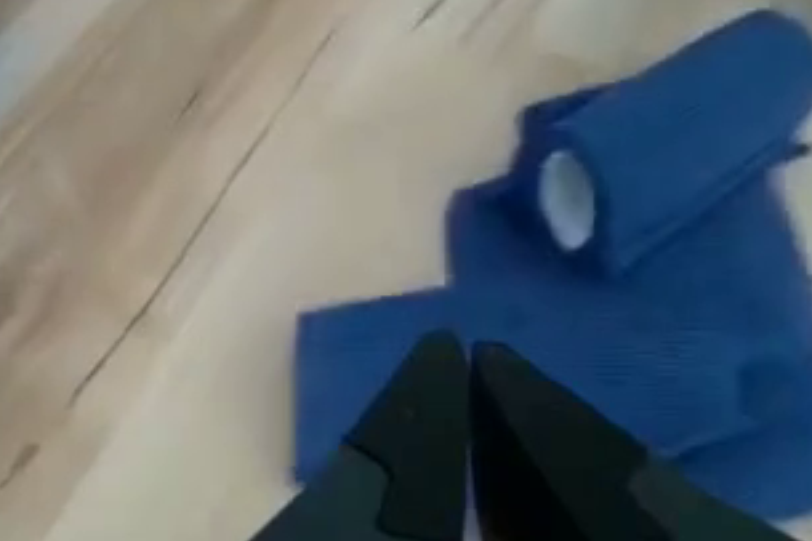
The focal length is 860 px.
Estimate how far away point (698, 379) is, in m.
0.20
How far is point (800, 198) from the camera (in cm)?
25.0
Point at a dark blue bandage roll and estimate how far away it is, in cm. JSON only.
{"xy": [626, 169], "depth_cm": 20.8}
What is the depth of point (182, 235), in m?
0.21
